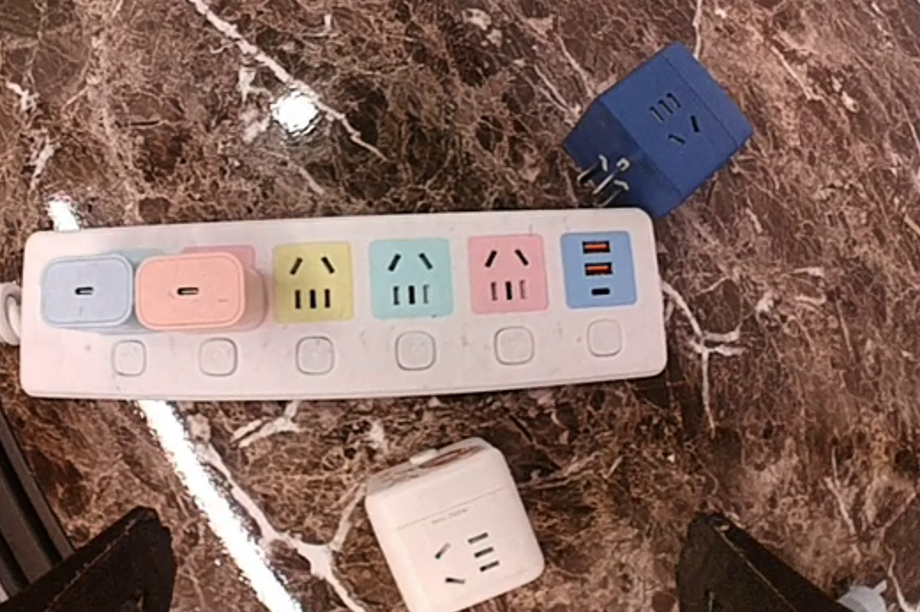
Prompt: Can I get the width of the power strip?
Response: 7.7 cm

Prompt: what is distance of the white adapter cube to the camera
Response: 21.2 cm

Prompt: Estimate the distance between the camera and the power strip.
Response: 25.6 cm

Prompt: Estimate how far the power strip at [445, 302] lies from the white adapter cube at [445, 510] in the physical scene.
Response: 8.7 cm

